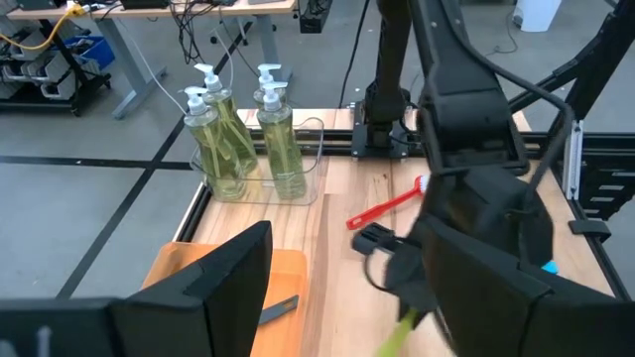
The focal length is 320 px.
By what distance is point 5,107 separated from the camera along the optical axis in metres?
2.551

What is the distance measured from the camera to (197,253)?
22.00 inches

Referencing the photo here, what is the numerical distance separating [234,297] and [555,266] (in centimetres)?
61.1

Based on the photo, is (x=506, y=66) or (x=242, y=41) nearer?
(x=506, y=66)

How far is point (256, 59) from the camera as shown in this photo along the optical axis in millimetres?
2926

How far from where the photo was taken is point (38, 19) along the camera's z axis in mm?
2102

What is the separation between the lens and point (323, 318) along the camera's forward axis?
506 mm

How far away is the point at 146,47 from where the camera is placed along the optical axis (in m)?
3.276

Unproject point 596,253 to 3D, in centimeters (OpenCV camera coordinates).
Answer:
(47.1, 12.3, 54.1)

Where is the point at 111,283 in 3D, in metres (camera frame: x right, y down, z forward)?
(-0.998, 0.488, 1.523)

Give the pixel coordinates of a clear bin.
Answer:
(303, 188)

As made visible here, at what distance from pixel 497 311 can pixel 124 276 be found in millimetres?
1825

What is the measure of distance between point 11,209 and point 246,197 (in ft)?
6.862

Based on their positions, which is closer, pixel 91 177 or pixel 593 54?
pixel 593 54

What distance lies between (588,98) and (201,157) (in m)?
0.722

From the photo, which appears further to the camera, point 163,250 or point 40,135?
point 40,135

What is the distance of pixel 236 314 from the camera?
2.92 inches

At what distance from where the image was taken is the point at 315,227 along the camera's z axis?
2.048 ft
